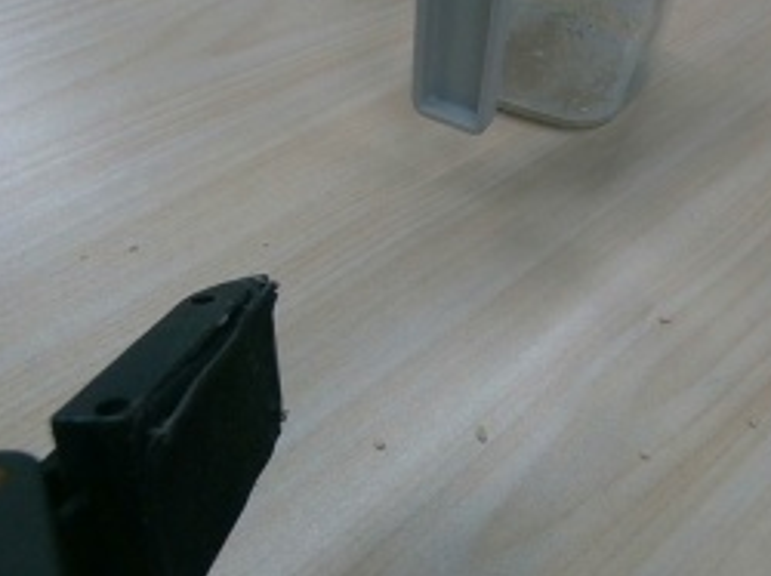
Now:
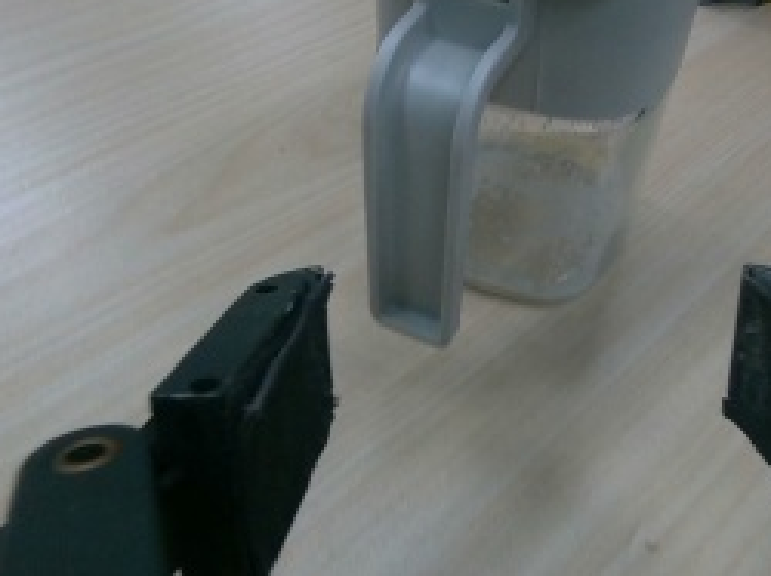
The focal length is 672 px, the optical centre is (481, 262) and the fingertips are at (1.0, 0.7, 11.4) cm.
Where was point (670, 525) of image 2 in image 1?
[682, 306]
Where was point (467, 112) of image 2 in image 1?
out of view
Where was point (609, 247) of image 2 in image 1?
[632, 81]
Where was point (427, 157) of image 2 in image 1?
out of view
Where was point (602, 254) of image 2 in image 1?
[626, 86]
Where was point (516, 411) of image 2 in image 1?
[541, 211]
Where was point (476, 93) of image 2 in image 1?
out of view
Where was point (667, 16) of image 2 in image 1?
out of view
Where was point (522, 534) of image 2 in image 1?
[546, 306]
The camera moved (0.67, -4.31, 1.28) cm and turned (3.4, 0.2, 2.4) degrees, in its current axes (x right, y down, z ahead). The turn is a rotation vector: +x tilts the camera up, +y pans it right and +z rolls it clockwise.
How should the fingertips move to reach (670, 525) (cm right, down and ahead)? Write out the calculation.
Match in image 1: (682, 306)
Lens distortion: small
Without the rotation = (682, 306) rotated by (-3.4, -0.2, -2.4) degrees = (683, 338)
Parallax in y = 338 - 525 = -187 px
Pixels from centre = 338 - 262 = 76 px
Depth = (focal length × move down - pixels from centre × move ahead) / parallax = (672 × (-4.31) - 76 × 1.28) / (-187) = (-2896.32 - 97.28) / (-187) = -2993.6 / (-187) = 16.0 cm
Right of the camera = (x - centre x) × depth / focal length = (670 - 481) × 16.0 / 672 = 4.5 cm
Down from the camera = (y - centre y) × depth / focal length = (525 - 262) × 16.0 / 672 = 6.3 cm
Offset = (right, down, depth) - fingertips = (4.5, 6.3, 16.0) - (1.0, 0.7, 11.4) = (3.5, 5.6, 4.6) cm
Between the fingers? no
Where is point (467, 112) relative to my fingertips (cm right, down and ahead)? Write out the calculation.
Match in image 1: out of view, so can't triangulate
Depth by eye ≈ 12.4 cm
Right of the camera = (x - centre x) × depth / focal length = (467 - 481) × 12.4 / 672 = -0.3 cm
Down from the camera = (y - centre y) × depth / focal length = (112 - 262) × 12.4 / 672 = -2.8 cm
Offset = (right, down, depth) - fingertips = (-0.3, -2.8, 12.4) - (1.0, 0.7, 11.4) = (-1.3, -3.5, 1.0) cm
Between the fingers? no
